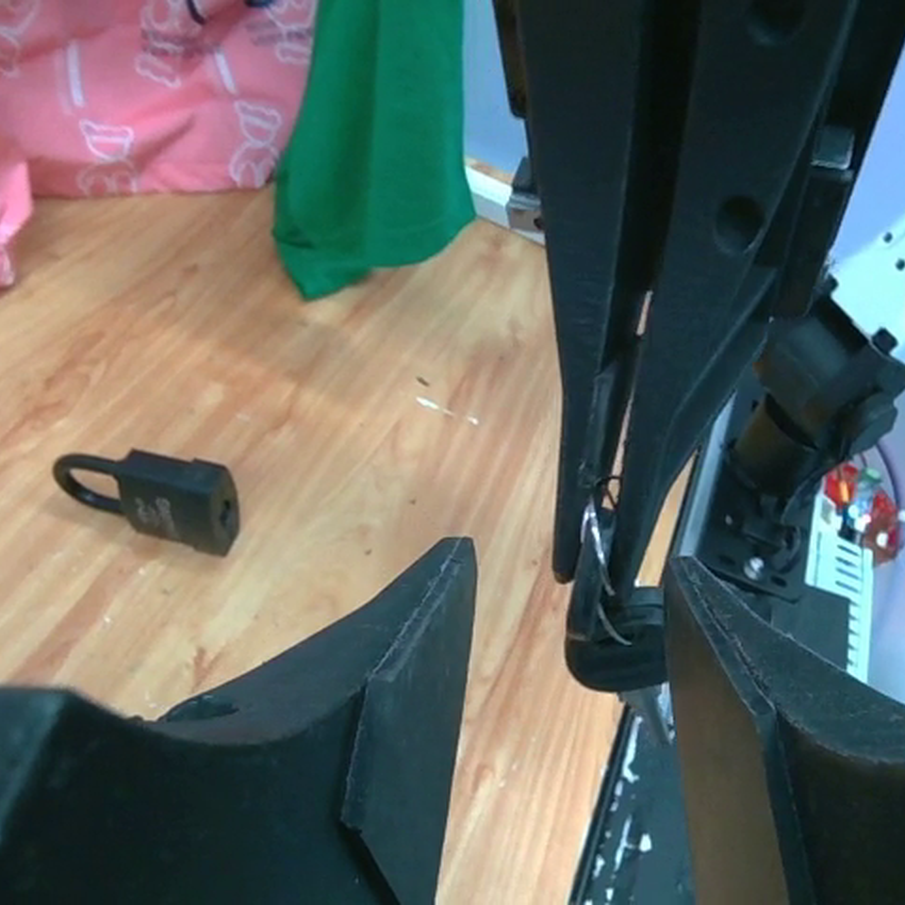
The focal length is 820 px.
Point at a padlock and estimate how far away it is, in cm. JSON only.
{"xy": [176, 500], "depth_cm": 39.2}
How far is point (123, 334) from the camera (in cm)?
50.4
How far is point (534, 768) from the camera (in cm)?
40.4
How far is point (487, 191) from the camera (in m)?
0.676
